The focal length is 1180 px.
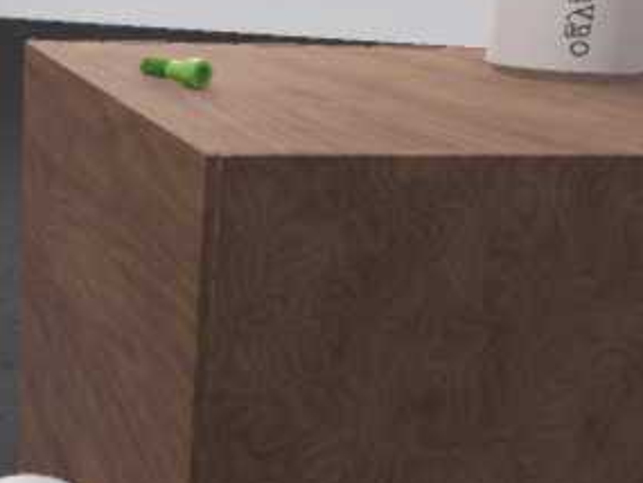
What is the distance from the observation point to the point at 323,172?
0.343m

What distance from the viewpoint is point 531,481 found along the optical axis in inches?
15.57

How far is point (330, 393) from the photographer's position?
361 mm

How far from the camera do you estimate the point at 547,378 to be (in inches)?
15.27

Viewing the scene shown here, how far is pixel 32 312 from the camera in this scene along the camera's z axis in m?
0.663

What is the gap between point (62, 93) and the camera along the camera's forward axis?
0.557 meters

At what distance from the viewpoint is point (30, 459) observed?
26.84 inches
